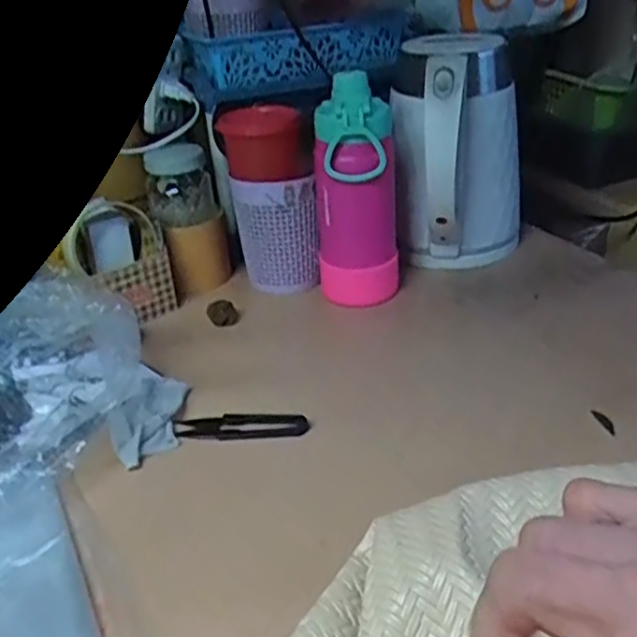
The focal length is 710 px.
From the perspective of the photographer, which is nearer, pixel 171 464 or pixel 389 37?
pixel 171 464

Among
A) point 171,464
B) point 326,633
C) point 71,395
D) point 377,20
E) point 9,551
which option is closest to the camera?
point 326,633

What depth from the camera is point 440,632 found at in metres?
0.31

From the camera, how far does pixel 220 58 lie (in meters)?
0.71

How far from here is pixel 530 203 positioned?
982mm

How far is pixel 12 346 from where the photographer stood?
593 millimetres

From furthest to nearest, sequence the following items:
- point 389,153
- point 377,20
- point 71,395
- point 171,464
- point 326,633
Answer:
point 377,20, point 389,153, point 71,395, point 171,464, point 326,633

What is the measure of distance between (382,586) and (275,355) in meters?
0.33

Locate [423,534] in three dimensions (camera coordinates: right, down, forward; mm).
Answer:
(50, 103, 340)

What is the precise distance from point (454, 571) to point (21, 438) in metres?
0.33

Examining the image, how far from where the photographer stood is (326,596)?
346 millimetres

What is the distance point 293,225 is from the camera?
679 millimetres

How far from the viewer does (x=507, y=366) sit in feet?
1.93

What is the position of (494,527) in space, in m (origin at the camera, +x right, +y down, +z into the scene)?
(0.086, 0.102, 0.348)

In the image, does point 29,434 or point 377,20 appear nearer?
point 29,434

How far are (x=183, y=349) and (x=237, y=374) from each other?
2.44 inches

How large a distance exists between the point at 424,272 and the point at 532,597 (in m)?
0.57

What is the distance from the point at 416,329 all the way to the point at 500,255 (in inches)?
6.18

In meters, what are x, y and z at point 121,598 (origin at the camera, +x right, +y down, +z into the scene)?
(-0.113, 0.160, 0.406)

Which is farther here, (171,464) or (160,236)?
(160,236)

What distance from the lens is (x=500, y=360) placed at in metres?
0.60

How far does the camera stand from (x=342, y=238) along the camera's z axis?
2.195 ft

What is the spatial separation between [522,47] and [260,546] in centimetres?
74.5
